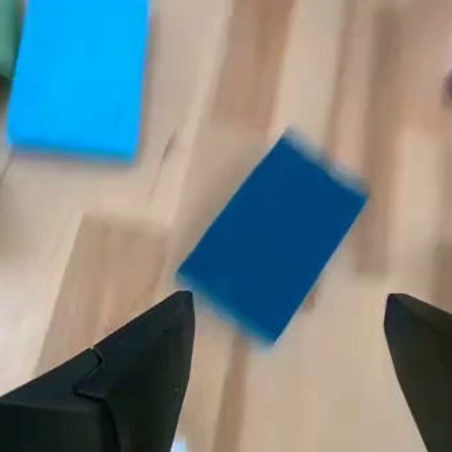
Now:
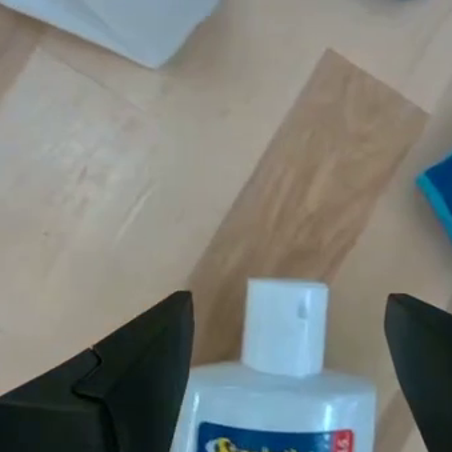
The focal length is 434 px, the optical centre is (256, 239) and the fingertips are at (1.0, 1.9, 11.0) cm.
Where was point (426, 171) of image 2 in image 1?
[178, 269]
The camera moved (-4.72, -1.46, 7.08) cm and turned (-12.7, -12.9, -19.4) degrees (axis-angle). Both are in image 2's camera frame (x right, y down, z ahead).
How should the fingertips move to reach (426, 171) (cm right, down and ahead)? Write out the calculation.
Same point in image 1: (178, 269)
Lens distortion: small
Corrected for the turn = (178, 269) rotated by (12.7, 12.9, 19.4) degrees = (286, 163)
Shift in x = 286 - 426 = -140 px
Pixels from centre = 286 - 256 = 30 px
Depth = (focal length * move right - pixels from centre * move ahead) / shift = (434 * (-4.72) - 30 * 7.08) / (-140) = (-2048.48 - 212.4) / (-140) = -2260.88 / (-140) = 16.1 cm
Right of the camera = (x - centre x) * depth / focal length = (426 - 256) * 16.1 / 434 = 6.3 cm
Down from the camera = (y - centre y) * depth / focal length = (171 - 239) * 16.1 / 434 = -2.5 cm
From the fingertips = (right, down, depth) - fingertips = (6.3, -2.5, 16.1) - (1.0, 1.9, 11.0) = (5.3, -4.4, 5.1) cm
Is that point where the fingertips would close? no
